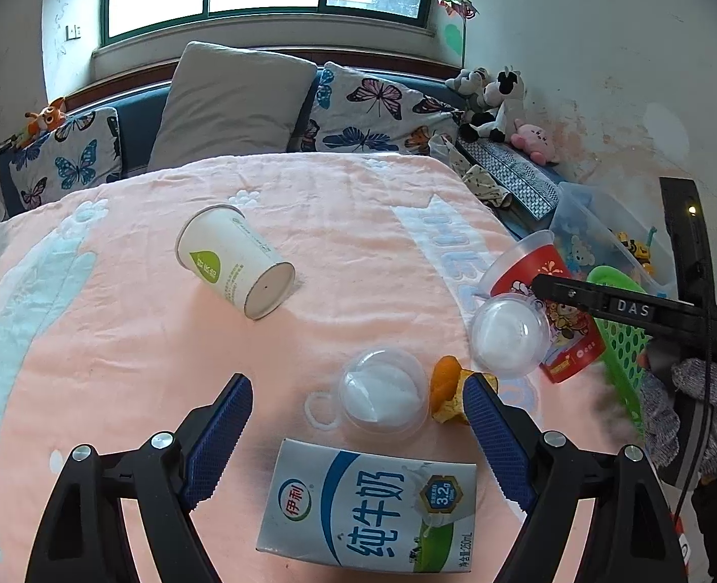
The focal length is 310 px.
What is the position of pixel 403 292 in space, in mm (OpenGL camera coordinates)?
(41, -1, -281)

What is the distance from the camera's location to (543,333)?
197mm

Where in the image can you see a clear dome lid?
[381, 396]

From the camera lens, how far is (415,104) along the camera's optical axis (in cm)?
102.0

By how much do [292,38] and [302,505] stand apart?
1921mm

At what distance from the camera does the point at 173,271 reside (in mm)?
263

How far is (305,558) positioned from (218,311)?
0.20 meters

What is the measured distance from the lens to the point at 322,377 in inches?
8.46

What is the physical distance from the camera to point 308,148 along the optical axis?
39.99 inches

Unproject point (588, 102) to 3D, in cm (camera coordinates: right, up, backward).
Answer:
(83.9, 69.0, -74.6)

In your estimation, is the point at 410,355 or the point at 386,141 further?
the point at 386,141

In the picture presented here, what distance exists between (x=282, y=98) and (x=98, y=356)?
3.286 feet

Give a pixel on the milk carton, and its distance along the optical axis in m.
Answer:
(369, 504), 0.126 m

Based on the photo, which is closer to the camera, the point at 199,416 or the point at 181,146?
the point at 199,416

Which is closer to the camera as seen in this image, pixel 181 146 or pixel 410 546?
pixel 410 546

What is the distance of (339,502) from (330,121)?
3.625 ft

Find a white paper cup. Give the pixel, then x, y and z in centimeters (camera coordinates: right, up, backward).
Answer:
(234, 265), at (-8.8, 1.8, -20.9)

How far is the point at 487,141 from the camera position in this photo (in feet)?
3.56

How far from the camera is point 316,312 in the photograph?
253mm

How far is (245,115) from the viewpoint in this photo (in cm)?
85.9
